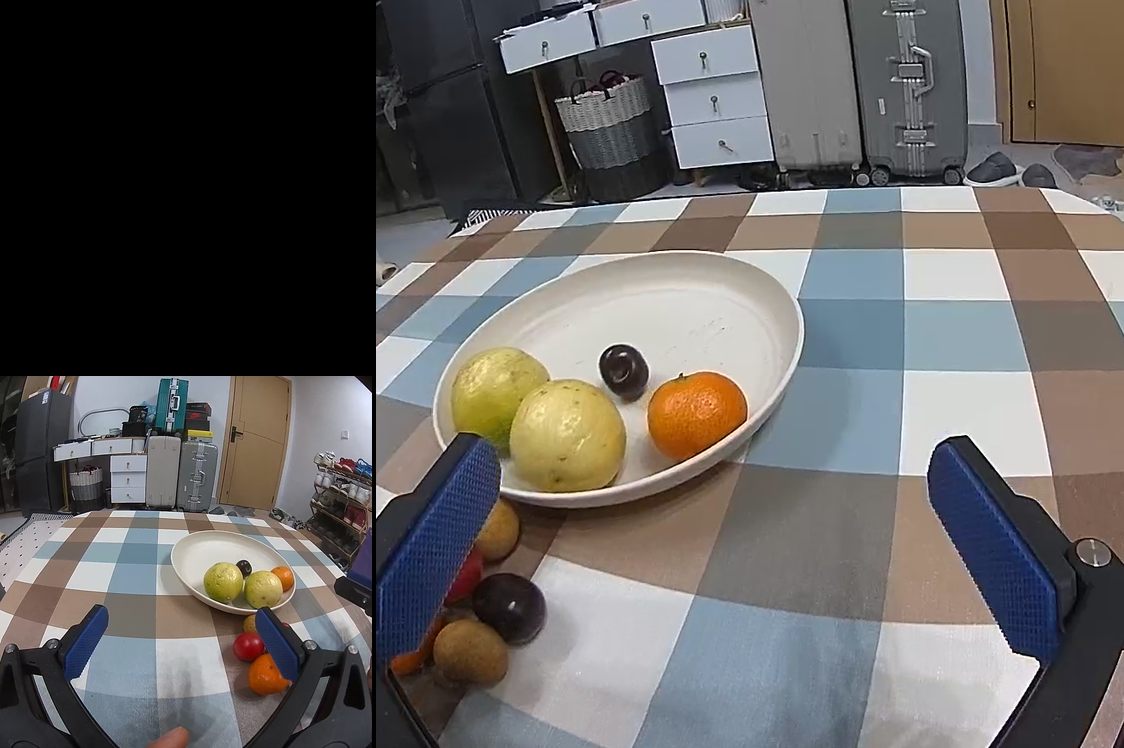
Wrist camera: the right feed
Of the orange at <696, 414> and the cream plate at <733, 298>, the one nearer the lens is the orange.
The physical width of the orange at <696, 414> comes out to 4.0 centimetres.
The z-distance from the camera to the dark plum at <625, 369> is 24.5 centimetres.
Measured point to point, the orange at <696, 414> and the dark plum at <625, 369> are 6.8 centimetres apart.
